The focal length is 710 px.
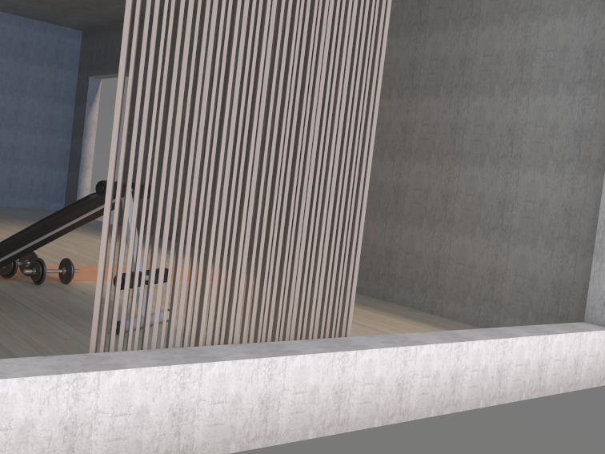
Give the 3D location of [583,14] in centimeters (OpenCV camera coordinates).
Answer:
(179, -135, 447)

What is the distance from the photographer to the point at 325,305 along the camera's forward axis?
2791 mm

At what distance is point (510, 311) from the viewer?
4.77m

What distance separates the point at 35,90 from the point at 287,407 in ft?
30.8

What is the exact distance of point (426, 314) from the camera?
17.3ft

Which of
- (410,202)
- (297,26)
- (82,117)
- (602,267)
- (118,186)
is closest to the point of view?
(118,186)

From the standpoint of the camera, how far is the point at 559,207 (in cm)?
453

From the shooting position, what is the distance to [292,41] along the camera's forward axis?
2.53 metres

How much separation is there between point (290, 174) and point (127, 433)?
106 centimetres

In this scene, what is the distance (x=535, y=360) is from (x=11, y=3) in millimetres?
8639

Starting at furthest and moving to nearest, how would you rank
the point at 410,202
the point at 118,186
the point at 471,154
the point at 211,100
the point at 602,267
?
the point at 410,202
the point at 471,154
the point at 602,267
the point at 211,100
the point at 118,186

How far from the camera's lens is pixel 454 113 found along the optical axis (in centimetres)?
523

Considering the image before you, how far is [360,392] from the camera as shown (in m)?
2.67

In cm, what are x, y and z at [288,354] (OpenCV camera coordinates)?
(-5, 44, 245)

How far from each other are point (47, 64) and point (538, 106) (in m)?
8.16

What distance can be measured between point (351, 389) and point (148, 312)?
826mm

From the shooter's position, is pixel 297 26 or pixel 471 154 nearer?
pixel 297 26

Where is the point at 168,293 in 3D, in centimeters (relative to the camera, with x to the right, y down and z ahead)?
(-44, 22, 234)

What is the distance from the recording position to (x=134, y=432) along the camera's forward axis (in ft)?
6.86

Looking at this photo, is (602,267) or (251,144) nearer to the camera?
(251,144)

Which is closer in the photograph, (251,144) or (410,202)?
(251,144)

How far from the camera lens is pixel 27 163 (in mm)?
10615

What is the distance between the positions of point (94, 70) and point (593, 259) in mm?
8327
